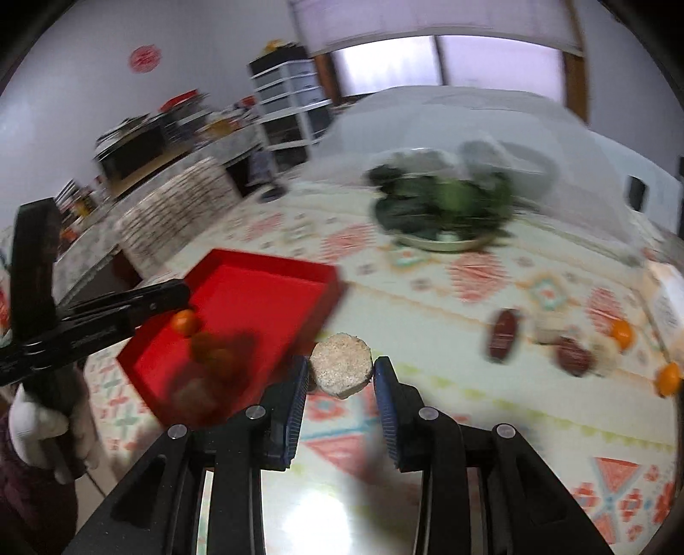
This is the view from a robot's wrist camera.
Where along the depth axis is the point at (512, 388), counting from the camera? Roughly 0.172 m.
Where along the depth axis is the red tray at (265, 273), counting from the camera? Roughly 0.346 m.
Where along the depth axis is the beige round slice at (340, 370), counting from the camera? Roughly 0.115 m.
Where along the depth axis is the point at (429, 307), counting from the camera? Roughly 0.252 m.
